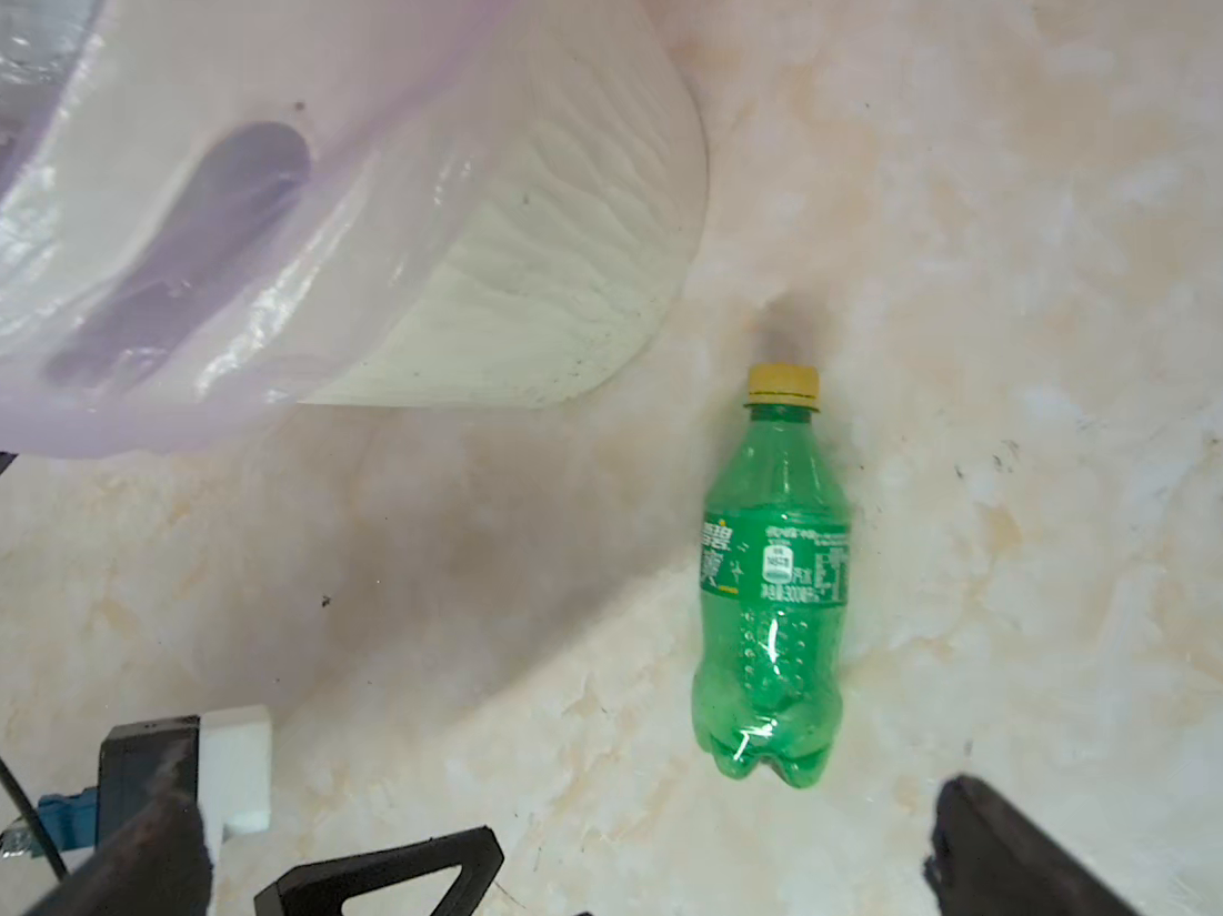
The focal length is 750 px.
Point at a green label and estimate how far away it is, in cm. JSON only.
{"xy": [765, 557], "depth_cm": 29.6}
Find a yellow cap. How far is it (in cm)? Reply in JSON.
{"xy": [780, 382], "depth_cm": 31.7}
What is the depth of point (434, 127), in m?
0.178
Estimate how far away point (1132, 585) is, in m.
0.288
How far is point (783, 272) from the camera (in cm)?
36.6
